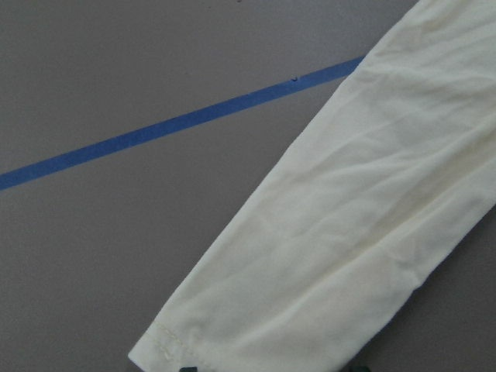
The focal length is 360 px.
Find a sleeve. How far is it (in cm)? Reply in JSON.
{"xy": [383, 184], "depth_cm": 19.4}
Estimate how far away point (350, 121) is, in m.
0.211
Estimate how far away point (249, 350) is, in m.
0.161
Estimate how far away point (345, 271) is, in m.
0.175
